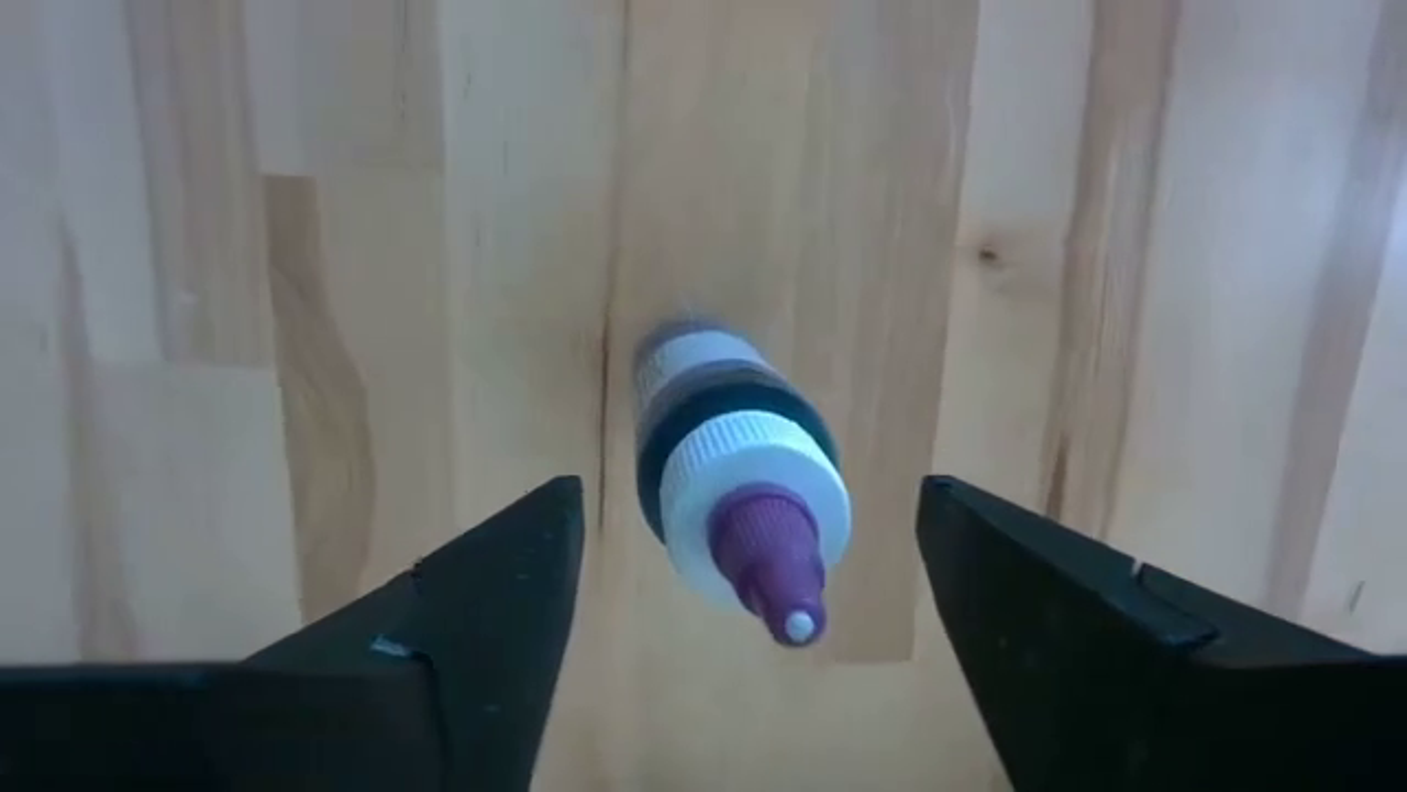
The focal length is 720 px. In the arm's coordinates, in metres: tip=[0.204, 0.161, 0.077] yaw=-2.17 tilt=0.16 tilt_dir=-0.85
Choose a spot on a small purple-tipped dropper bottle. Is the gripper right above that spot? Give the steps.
Small purple-tipped dropper bottle: at (733, 485)
Where the gripper would land: (768, 515)
Offset right in the image ≈ -0.006 m
Offset up in the image ≈ 0.008 m
Image right, in the arm's axes = (cos(yaw), sin(yaw)) = (cos(-2.17), sin(-2.17)) = (-0.564, -0.826)
Image up, in the arm's axes = (-sin(yaw), cos(yaw)) = (0.826, -0.564)
Move = offset right * image right + offset up * image up = -0.006 * (-0.564, -0.826) + 0.008 * (0.826, -0.564) = (0.010, 0.000) m
Goal = tip + move = (0.204, 0.161) + (0.010, 0.000) = (0.214, 0.161) m
Distance to move = sqrt(0.010^2 + 0.000^2) = 0.010 m
Lined up (within 0.02 m)? 0.010 < 0.02, so yes
